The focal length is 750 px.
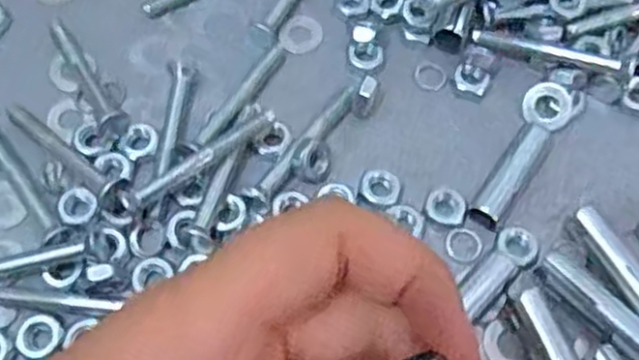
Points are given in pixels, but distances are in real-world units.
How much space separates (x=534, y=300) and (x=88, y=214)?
0.459ft

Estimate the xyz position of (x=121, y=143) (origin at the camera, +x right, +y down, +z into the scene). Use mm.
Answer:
(-66, -12, 249)

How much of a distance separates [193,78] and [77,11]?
0.06 m

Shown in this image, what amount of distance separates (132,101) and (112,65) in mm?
17

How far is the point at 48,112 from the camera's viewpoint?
0.828ft

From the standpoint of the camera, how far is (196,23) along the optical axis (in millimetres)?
276

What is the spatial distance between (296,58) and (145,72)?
5.5cm

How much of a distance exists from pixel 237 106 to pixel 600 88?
5.05 inches

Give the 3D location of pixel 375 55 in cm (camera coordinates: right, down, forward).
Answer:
(2.0, -4.5, 27.1)

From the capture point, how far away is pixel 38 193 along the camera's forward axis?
241 millimetres

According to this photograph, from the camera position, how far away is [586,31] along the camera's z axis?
27.0 cm

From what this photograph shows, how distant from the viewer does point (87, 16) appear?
0.27 metres

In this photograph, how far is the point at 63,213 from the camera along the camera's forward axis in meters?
0.24

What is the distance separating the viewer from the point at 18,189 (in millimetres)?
241

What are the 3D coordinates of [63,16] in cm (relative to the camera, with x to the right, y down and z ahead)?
(-9.5, -6.0, 27.1)

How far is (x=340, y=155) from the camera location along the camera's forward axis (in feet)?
0.84

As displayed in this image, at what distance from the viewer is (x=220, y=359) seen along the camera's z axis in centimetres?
13.9

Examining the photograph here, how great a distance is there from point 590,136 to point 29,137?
0.19 metres
